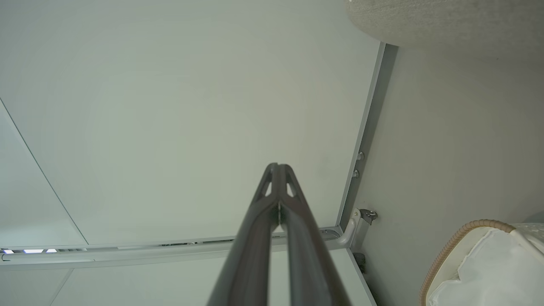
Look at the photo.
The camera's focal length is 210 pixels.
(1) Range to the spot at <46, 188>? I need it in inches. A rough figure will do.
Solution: 29
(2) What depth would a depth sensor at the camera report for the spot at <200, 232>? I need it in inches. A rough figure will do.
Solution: 37
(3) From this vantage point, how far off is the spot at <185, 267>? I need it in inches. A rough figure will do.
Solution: 32
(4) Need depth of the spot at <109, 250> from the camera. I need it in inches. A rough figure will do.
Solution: 34
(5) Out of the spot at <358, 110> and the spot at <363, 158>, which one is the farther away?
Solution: spot at <363, 158>
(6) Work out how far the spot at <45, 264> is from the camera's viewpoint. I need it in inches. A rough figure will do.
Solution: 31
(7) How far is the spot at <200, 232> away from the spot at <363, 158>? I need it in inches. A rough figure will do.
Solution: 31
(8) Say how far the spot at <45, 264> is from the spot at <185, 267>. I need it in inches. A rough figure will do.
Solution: 23
